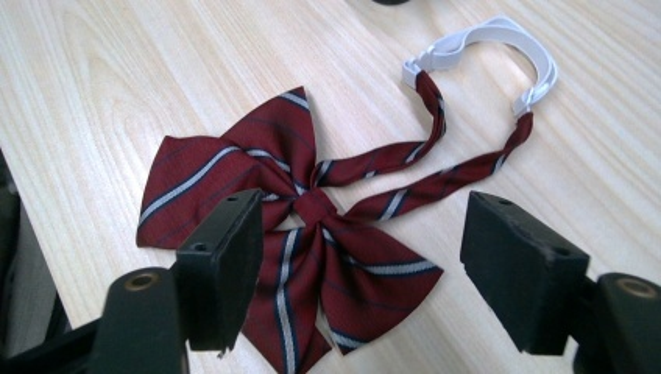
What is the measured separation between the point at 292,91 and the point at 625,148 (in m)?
0.17

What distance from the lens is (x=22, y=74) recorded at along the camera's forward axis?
0.21 metres

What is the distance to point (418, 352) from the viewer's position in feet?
0.50

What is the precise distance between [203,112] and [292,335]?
128mm

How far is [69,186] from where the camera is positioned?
18.6cm

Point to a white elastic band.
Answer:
(488, 33)

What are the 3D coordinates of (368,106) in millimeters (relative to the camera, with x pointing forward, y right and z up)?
(184, 22, 44)

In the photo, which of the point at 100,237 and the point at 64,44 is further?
the point at 64,44

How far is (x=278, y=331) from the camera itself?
0.15 m

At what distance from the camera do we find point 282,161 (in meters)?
0.17

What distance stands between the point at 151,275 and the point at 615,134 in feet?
0.70

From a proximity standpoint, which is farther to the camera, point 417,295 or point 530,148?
point 530,148

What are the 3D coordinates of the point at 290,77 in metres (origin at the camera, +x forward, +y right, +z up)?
(0.192, -0.022, 0.063)

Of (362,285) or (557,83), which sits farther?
(557,83)

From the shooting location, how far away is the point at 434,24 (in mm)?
195

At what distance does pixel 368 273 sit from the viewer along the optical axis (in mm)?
152

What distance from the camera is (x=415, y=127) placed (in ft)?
0.59

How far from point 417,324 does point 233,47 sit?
181mm
